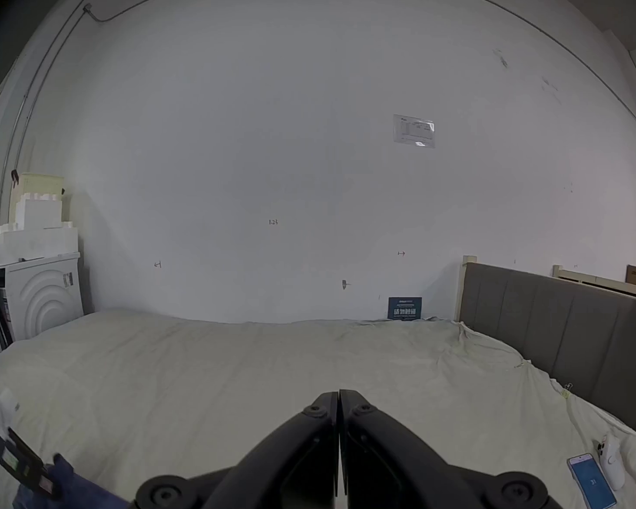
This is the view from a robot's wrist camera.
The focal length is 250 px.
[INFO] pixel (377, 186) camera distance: 1.134 m.
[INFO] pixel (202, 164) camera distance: 1.136 m.
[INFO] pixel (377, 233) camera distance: 1.146 m.
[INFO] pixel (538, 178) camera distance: 1.099 m.
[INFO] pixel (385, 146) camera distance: 1.123 m.
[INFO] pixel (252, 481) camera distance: 0.043 m.
